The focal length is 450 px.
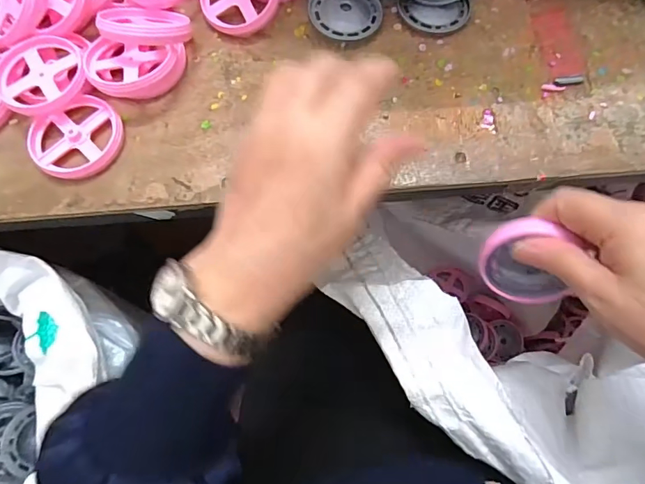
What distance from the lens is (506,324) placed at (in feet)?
2.29

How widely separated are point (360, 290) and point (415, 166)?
0.408ft

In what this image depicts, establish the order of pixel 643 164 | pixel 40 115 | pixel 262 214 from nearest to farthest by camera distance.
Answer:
pixel 262 214
pixel 643 164
pixel 40 115

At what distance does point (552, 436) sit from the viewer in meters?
0.36

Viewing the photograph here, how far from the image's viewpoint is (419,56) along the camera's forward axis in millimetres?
342

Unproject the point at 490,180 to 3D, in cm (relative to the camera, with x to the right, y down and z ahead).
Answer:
(11.8, -4.4, 30.8)

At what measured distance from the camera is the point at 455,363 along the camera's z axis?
33.0 cm

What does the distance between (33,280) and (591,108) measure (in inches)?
17.55

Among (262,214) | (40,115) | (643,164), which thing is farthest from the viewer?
(40,115)

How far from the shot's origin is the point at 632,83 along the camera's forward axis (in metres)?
0.32

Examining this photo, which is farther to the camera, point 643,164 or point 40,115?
point 40,115

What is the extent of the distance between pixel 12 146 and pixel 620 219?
0.41 m

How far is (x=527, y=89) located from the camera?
1.064ft

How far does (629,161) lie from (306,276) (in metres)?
0.25

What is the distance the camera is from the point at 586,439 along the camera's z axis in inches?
14.53

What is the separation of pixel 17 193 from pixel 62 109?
6.8 cm

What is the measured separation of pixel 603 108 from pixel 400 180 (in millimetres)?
160

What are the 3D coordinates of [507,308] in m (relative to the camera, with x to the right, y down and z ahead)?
(0.293, 0.104, 0.704)

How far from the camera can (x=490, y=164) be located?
0.31m

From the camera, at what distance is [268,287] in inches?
8.40

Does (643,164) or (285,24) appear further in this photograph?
(285,24)

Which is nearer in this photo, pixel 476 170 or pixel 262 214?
pixel 262 214

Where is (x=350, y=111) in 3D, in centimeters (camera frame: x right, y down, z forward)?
(1.3, -6.1, 20.7)
